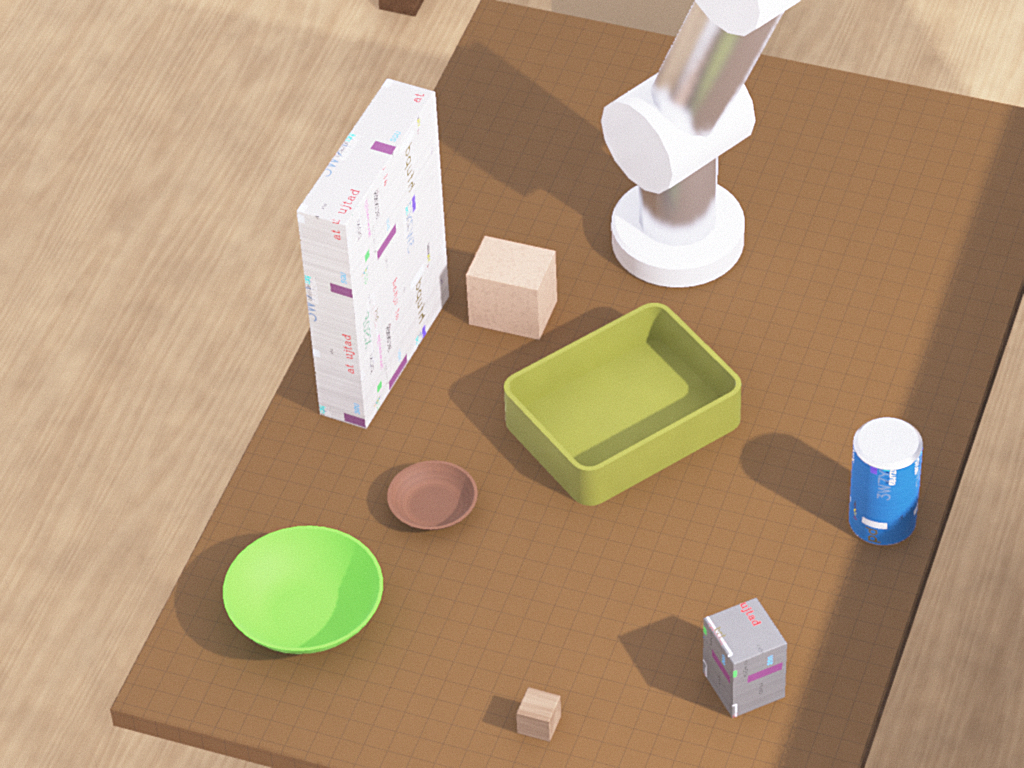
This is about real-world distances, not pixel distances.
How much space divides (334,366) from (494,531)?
0.233 m

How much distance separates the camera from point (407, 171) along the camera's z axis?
3367mm

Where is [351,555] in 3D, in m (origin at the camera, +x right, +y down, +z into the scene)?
(-0.156, 0.167, 3.323)

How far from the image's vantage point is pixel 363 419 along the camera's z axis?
3459mm

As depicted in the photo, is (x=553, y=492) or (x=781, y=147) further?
(x=781, y=147)

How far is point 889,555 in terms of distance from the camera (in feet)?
10.938

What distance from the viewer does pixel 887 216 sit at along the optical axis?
11.971 ft

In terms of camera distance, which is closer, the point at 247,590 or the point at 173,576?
the point at 247,590

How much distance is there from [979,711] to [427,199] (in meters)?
0.993

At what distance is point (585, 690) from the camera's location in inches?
127.38

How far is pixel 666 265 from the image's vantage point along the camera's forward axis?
356.5cm

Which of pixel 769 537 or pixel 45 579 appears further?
pixel 45 579

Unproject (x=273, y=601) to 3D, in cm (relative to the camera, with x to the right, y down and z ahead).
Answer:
(-23.2, 21.1, 331.6)

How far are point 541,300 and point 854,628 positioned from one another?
0.500m

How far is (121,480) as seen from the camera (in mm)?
4249

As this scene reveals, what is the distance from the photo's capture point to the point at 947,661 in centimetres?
401.4

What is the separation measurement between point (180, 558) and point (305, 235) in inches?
37.93
